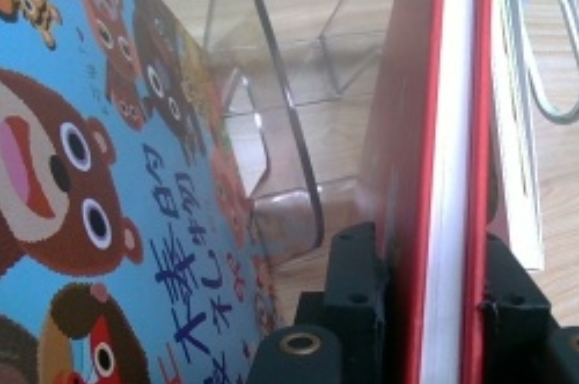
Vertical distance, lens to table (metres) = 0.318
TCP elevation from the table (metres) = 0.218
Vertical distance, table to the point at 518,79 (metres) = 0.136
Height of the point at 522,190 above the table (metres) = 0.136
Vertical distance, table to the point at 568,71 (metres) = 0.000
